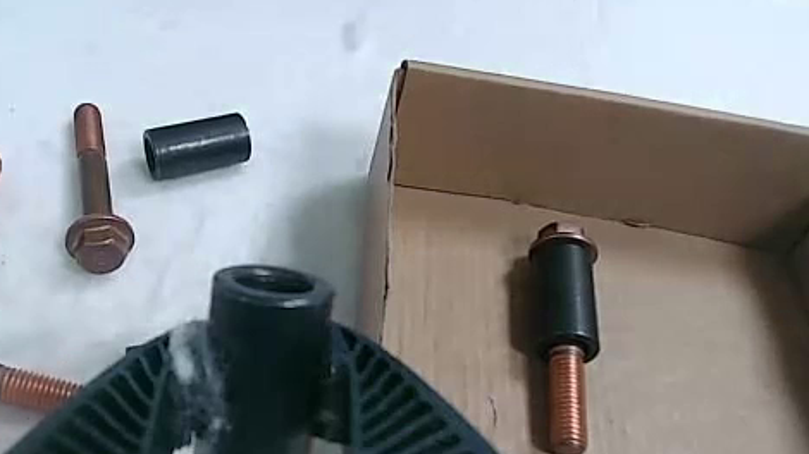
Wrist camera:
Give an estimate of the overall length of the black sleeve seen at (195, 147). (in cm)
About 3.7 centimeters
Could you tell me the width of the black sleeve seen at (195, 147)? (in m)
About 0.018 meters
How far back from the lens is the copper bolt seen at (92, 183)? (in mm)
About 255 millimeters
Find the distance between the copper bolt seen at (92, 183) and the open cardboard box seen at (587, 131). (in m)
About 0.163 meters
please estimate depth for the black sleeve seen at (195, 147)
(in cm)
About 26.5 centimeters
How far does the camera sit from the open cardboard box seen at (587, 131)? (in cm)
About 25.3 centimeters
